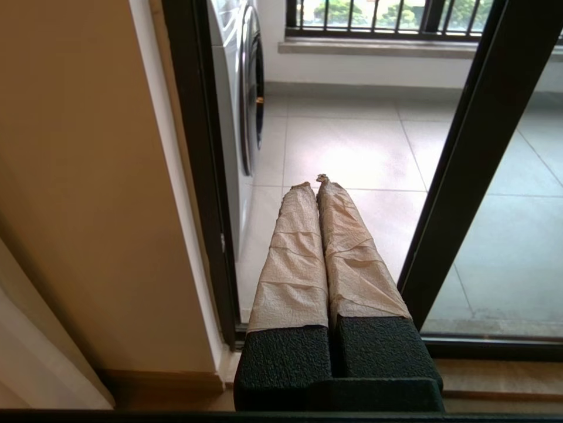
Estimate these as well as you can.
**Question:** Is the surface at 3,153 out past 30 centimetres from the camera? (yes/no)
**Answer:** yes

**Question:** Which of the surface at 383,196 and the surface at 487,72 is the camera farther from?
**Answer:** Of the two, the surface at 383,196 and the surface at 487,72, the farther is the surface at 383,196.

**Question:** How far does the surface at 518,345 sit from the surface at 435,214?
**Answer:** The straight-line distance between the surface at 435,214 and the surface at 518,345 is 57.4 centimetres.

**Question:** How far away from the viewer does the surface at 518,345 sit?
**Answer:** Relative to the camera, the surface at 518,345 sits at a depth of 98.9 centimetres.

**Question:** i need the depth for the surface at 65,389
**Answer:** The surface at 65,389 lies at roughly 70.0 centimetres from the camera.

**Question:** How far is the surface at 251,128 beyond the surface at 435,214 as seen from the camera?
**Answer:** The surface at 251,128 is more remote from the camera than the surface at 435,214 by 41.0 centimetres.

